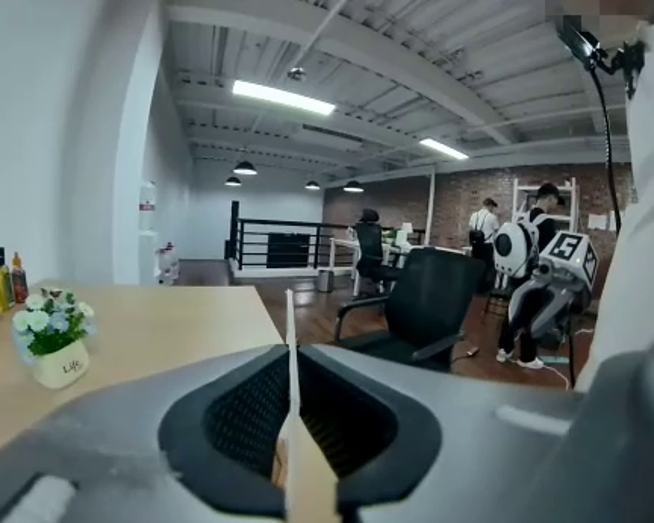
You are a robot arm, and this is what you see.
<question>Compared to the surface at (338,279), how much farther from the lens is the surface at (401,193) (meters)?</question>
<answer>1.14</answer>
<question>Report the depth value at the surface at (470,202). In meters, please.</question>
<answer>4.07</answer>
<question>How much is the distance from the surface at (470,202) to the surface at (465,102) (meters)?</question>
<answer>2.27</answer>
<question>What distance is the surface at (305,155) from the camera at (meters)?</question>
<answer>4.68</answer>
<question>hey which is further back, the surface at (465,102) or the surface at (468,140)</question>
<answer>surface at (468,140)</answer>
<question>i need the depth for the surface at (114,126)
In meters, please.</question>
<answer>0.75</answer>
